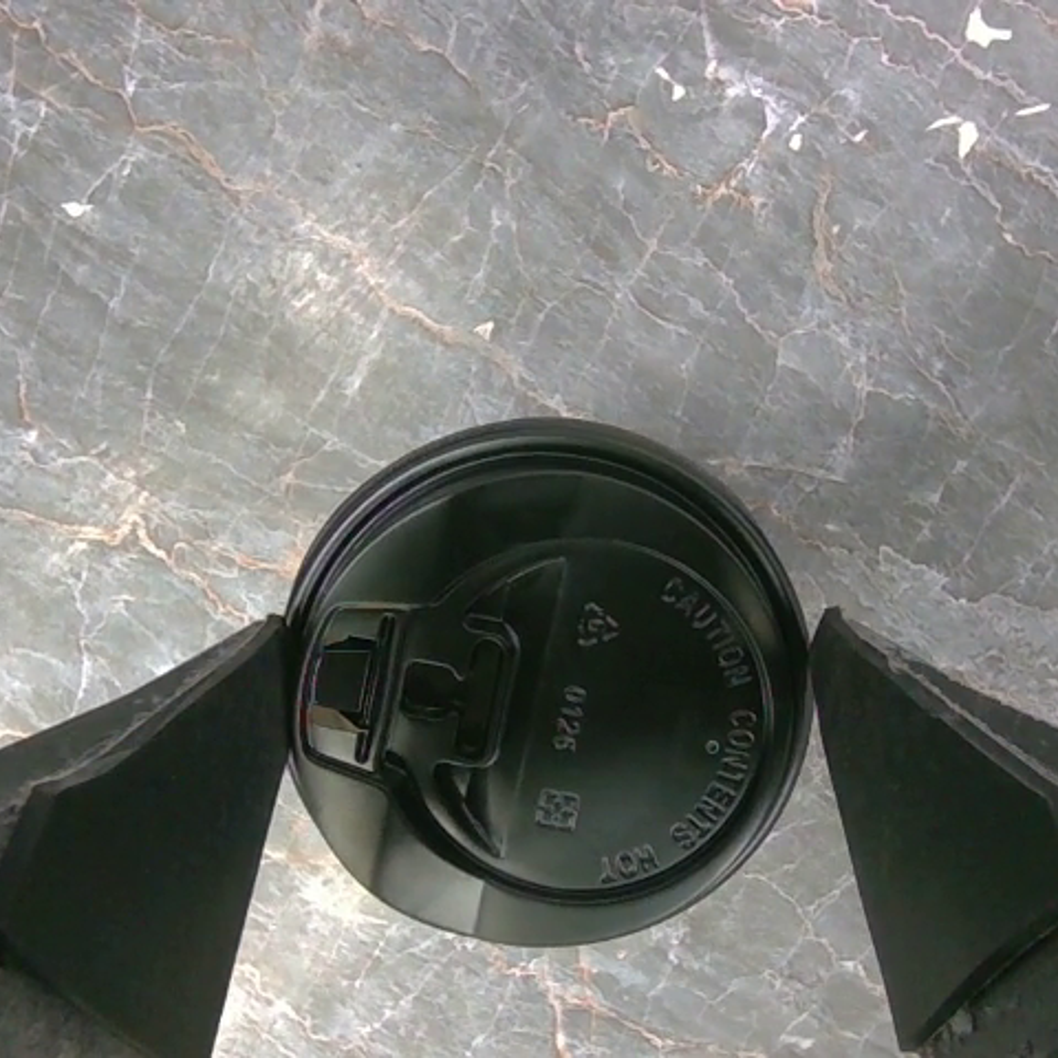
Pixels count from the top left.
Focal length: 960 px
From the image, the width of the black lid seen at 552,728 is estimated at 7.9cm.
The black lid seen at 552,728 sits 14.6cm from the camera.
